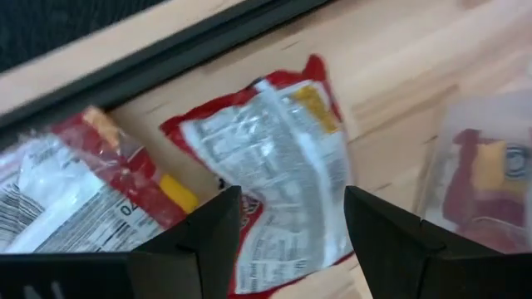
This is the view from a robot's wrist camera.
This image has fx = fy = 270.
left or right of the jaws: the packet at (95,175)
=> left
If I'm looking through this camera, how far away is the packet at (95,175) (millimeters)? Just the number.
=> 148
